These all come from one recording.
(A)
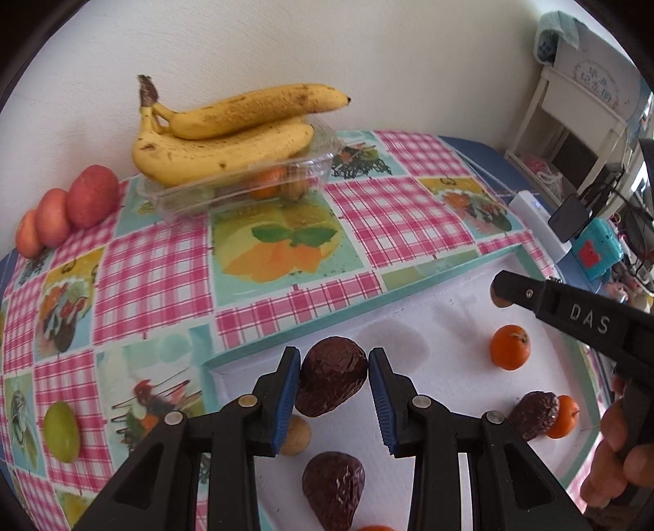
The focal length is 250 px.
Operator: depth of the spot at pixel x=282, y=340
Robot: 14.1 cm.
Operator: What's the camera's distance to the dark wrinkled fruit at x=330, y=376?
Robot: 11.1 cm.
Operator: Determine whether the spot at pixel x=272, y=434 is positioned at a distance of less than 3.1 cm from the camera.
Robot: No.
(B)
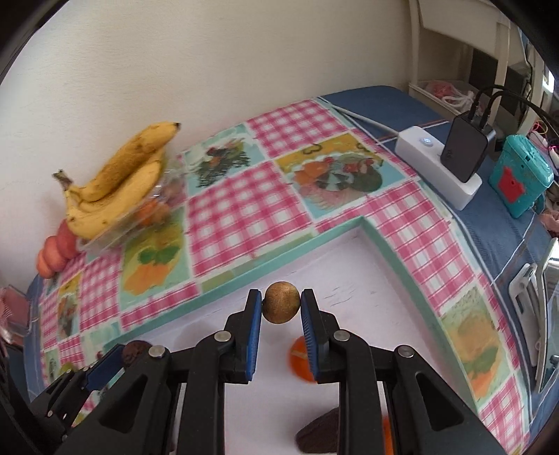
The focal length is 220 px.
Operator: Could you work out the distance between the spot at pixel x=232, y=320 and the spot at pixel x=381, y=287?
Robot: 12.3 cm.
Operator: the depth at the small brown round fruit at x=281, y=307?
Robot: 11.9 cm.
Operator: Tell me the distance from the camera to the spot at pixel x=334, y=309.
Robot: 15.7 cm.
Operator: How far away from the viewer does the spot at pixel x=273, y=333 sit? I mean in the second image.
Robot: 15.8 cm.
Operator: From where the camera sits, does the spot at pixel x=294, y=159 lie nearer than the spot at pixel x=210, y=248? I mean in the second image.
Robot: No.
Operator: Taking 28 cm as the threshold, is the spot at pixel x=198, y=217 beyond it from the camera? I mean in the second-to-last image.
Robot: No.
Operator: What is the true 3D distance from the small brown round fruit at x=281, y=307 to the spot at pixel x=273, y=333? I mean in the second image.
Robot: 5.3 cm.
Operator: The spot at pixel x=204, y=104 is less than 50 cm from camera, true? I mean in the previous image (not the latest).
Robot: Yes.
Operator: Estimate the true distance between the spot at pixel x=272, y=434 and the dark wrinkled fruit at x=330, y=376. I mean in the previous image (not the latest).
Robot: 5.2 cm.
